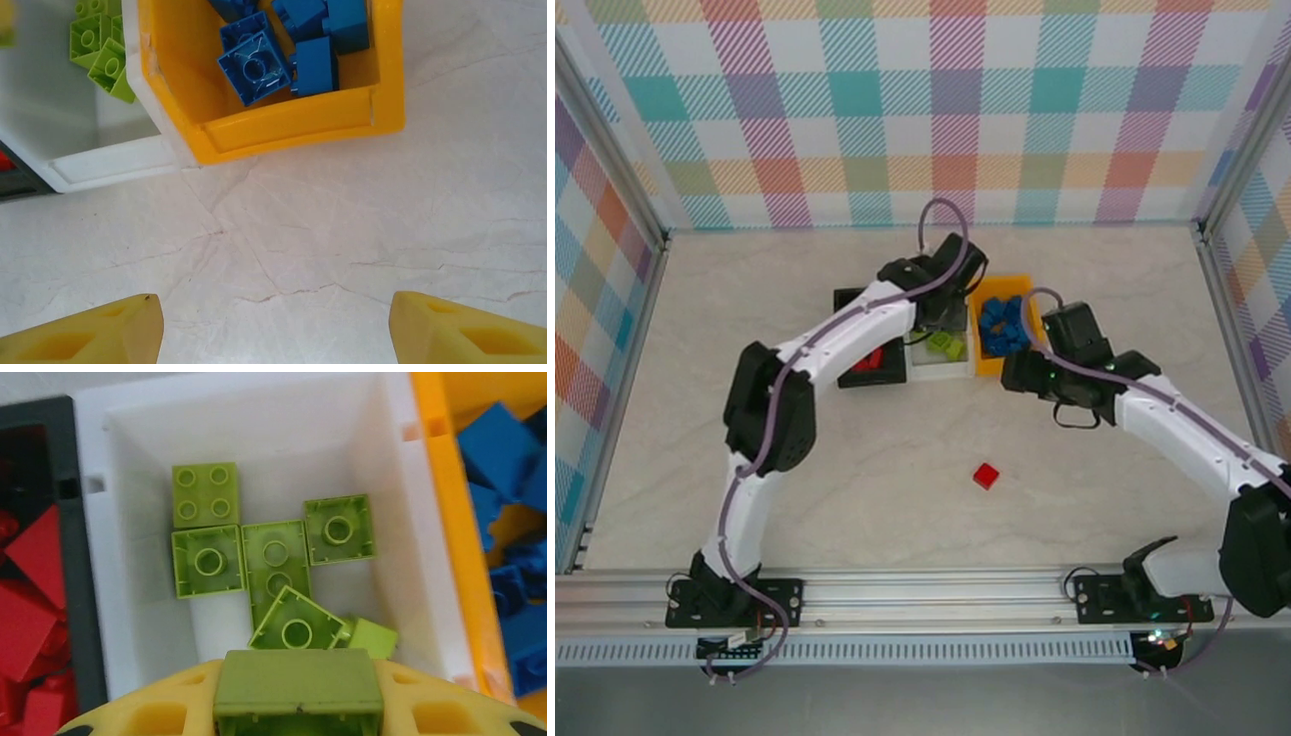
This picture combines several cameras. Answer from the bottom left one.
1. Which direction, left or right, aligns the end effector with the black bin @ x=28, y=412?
Left, judging by the image.
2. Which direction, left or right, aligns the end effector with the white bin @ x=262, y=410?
Left, judging by the image.
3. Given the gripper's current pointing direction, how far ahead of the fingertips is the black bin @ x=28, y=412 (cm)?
7.2 centimetres.
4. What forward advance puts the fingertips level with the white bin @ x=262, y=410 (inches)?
Around 3.6 inches forward.
